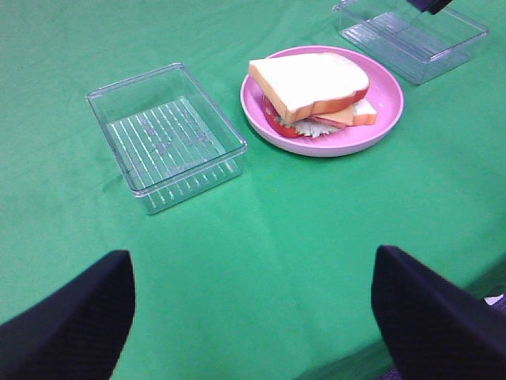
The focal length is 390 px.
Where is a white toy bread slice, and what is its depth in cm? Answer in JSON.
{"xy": [304, 85], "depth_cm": 47.8}
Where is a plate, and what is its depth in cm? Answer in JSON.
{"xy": [385, 96], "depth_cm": 52.7}
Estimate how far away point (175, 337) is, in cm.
34.6
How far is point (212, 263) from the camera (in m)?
0.391
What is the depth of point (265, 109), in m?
0.509
